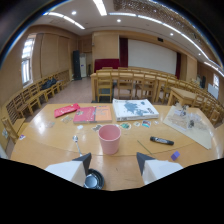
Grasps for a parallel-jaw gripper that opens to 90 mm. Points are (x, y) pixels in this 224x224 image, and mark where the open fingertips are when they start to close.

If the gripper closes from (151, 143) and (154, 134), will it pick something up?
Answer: No

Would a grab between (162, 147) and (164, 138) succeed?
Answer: Yes

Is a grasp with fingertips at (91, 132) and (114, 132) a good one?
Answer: No

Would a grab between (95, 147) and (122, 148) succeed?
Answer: No

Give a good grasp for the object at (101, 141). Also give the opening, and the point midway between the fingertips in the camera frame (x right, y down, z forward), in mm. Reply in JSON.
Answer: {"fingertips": [[97, 137], [122, 136]], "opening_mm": 90, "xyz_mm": [-9, 89, 306]}

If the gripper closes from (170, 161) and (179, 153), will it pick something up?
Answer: Yes

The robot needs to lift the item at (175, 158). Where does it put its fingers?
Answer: [[171, 150], [177, 162]]

